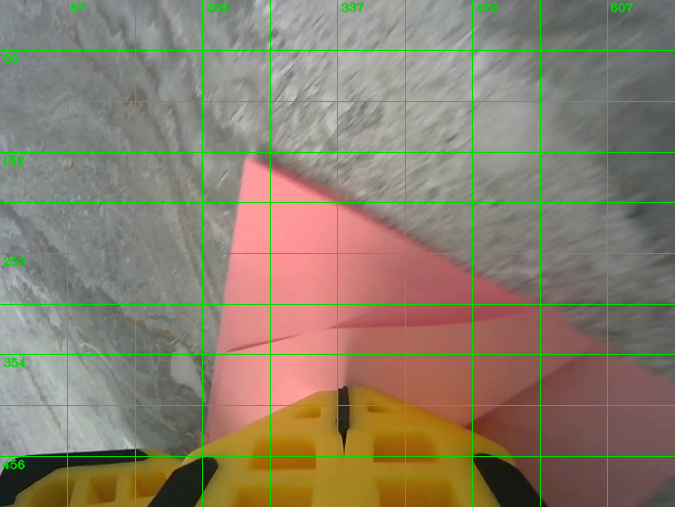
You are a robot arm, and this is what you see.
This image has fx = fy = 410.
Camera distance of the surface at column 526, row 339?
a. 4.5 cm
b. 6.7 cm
b
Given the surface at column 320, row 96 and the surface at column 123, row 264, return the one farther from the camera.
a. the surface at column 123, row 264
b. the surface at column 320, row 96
a
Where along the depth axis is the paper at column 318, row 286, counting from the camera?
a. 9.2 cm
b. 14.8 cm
a
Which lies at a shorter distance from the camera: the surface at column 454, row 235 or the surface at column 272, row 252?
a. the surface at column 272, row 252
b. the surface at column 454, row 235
b
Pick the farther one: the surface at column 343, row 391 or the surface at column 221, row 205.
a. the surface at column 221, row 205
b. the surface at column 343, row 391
a
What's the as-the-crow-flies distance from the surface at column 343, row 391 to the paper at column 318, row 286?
2.3 cm
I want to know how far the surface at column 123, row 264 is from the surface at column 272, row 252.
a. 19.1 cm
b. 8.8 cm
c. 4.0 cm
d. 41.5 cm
b
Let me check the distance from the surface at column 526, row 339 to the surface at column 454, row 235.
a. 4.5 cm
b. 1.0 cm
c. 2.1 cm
c
